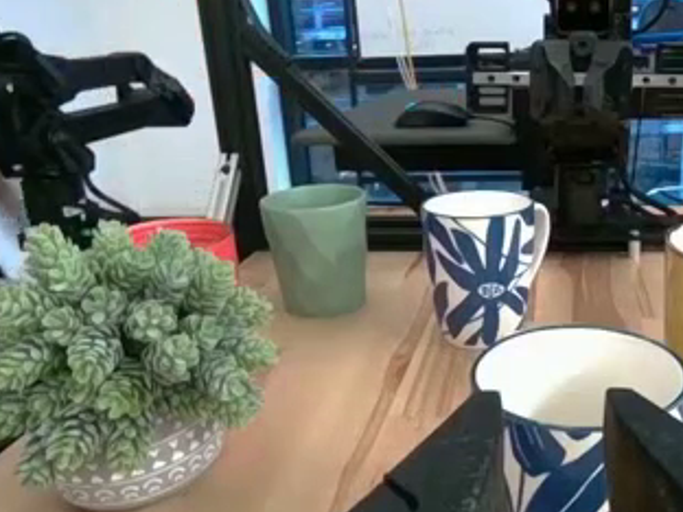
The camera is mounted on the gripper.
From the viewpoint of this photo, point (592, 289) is 62 centimeters away.
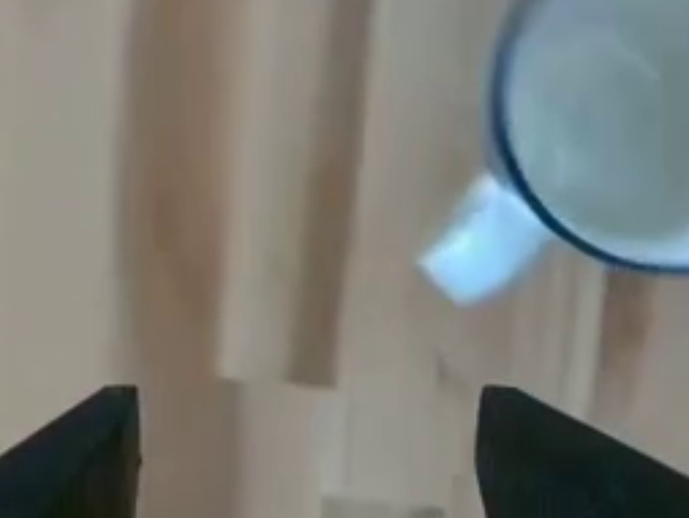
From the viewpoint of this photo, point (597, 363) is 32 centimeters away.
